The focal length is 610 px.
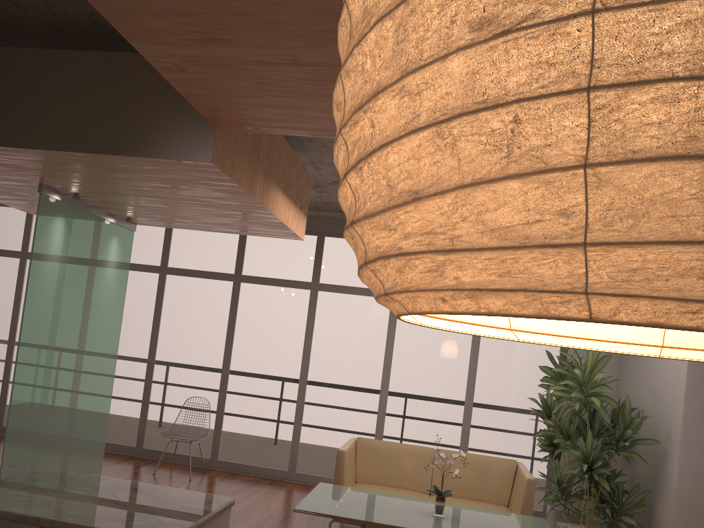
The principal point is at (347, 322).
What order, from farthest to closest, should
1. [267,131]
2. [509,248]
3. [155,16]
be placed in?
[267,131]
[155,16]
[509,248]

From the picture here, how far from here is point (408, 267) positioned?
0.30 m

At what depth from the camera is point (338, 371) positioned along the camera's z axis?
7.50 metres

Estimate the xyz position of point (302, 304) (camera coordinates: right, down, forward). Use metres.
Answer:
(-0.56, -0.24, 7.62)

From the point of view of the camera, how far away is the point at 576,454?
5356 mm

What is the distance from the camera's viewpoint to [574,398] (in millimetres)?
5571

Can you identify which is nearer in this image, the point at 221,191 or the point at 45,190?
the point at 221,191

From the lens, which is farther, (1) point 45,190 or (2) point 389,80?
(1) point 45,190

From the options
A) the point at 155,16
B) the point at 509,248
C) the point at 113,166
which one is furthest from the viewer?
the point at 113,166

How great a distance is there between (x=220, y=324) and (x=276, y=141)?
12.9 ft

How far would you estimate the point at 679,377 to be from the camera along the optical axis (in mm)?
5152

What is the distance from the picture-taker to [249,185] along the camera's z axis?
12.5ft

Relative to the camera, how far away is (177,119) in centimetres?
325

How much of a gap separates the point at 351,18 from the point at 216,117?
290 cm

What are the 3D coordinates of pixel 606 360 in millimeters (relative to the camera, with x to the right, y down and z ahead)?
(2338, 341, 5490)

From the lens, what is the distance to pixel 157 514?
106 inches

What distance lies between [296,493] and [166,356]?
8.23 feet

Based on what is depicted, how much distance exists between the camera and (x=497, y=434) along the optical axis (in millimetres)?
7160

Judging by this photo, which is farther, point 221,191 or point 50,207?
point 50,207

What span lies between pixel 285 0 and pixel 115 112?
5.84 ft

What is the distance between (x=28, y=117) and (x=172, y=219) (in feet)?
5.71

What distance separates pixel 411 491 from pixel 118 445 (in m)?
4.07

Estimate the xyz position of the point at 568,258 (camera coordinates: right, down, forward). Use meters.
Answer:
(0.09, -0.02, 0.23)
